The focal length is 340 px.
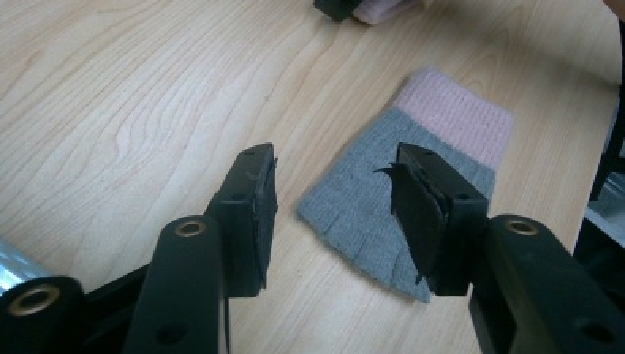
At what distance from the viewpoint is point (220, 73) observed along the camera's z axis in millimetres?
226

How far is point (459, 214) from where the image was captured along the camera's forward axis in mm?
77

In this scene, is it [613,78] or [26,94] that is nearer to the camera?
[26,94]

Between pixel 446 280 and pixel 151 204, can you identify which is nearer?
pixel 446 280

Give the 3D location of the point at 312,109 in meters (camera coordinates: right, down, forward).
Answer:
(0.000, -0.045, 0.232)

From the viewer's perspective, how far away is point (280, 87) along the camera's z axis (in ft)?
0.76

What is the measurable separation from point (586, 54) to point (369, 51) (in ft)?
0.73

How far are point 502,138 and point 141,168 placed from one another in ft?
0.77

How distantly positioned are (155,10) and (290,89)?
0.347 ft

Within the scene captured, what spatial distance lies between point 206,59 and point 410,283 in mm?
190

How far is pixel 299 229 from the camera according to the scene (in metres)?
0.20

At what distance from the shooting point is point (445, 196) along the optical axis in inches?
3.16

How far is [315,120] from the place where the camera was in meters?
0.23

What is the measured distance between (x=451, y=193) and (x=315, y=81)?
0.588 feet

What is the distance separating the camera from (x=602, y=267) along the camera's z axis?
262 mm

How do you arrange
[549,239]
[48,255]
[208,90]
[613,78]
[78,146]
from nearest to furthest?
[549,239] < [48,255] < [78,146] < [208,90] < [613,78]

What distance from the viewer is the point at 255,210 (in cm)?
8.2

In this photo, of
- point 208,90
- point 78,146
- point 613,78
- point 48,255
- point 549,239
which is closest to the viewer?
point 549,239

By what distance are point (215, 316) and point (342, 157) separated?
16.7 centimetres

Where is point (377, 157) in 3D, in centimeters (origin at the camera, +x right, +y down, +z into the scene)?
(4.1, -1.3, 21.8)

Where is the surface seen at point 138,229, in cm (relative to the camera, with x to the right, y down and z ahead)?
(-9.2, 2.8, 18.1)

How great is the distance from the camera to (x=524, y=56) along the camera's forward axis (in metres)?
0.30

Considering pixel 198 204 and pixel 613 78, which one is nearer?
pixel 198 204
